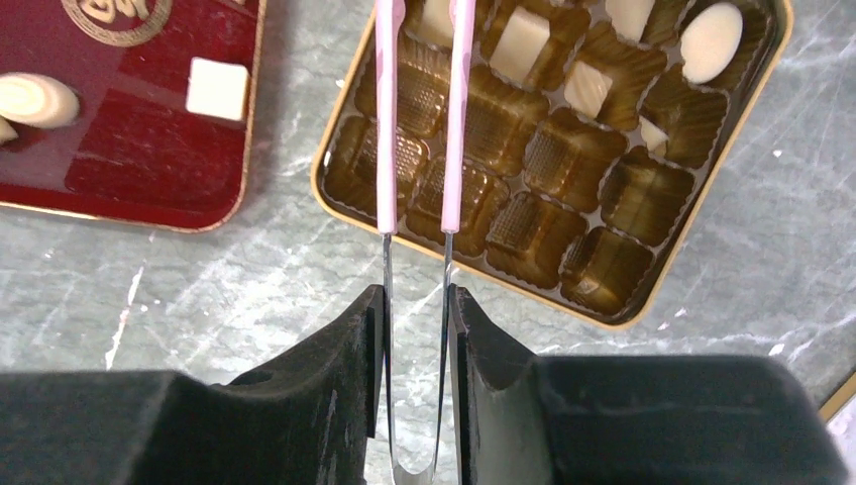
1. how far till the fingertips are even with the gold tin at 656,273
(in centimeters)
About 4.9 cm.
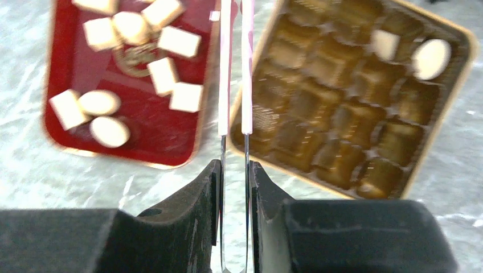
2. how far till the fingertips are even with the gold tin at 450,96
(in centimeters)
About 8.9 cm.
